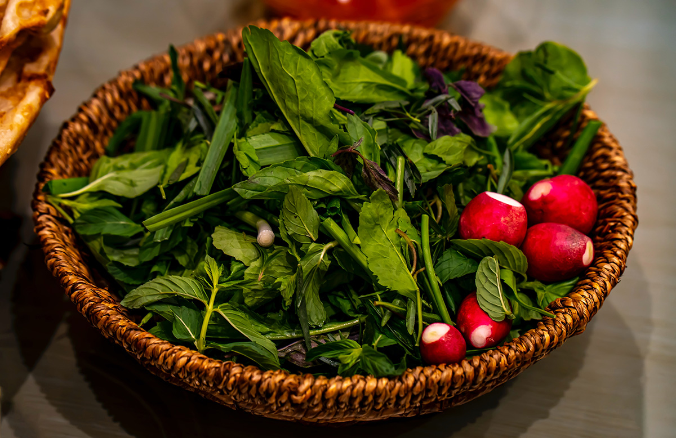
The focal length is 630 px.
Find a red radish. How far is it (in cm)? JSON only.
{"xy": [556, 251], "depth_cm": 27.8}
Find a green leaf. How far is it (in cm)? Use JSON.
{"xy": [293, 88], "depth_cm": 28.0}
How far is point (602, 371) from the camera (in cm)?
32.6
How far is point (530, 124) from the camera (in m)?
0.344
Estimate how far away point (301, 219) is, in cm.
26.0
